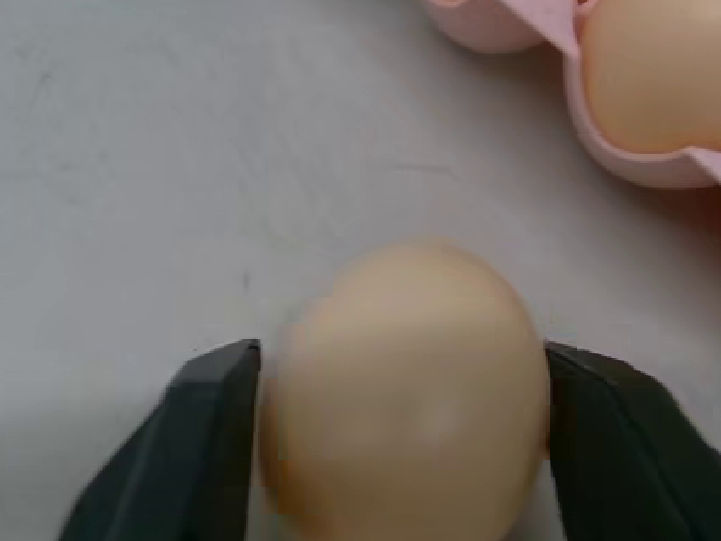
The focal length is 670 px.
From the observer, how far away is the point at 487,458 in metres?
0.082

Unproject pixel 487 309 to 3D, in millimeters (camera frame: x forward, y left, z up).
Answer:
(88, -16, -5)

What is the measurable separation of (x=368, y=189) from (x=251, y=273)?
0.029 metres

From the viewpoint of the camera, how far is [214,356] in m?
0.095

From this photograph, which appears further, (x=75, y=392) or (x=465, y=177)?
(x=465, y=177)

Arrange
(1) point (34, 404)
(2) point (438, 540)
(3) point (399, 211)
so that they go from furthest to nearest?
(3) point (399, 211) > (1) point (34, 404) > (2) point (438, 540)

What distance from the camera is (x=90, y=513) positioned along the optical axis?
0.064m

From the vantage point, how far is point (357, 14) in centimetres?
15.3

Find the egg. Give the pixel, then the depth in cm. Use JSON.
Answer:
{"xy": [404, 409], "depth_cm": 8.1}

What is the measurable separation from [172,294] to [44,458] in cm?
3.4

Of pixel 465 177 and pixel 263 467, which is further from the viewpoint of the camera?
pixel 465 177

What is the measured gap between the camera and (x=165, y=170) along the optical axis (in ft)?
0.422

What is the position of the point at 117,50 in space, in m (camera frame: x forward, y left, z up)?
(0.143, 0.051, 0.047)

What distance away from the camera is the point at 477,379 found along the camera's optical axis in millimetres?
83

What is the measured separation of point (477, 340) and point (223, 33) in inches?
3.85

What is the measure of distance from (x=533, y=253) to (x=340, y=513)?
64 millimetres

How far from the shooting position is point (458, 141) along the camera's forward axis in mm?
138

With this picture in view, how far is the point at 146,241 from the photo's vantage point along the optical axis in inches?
4.75
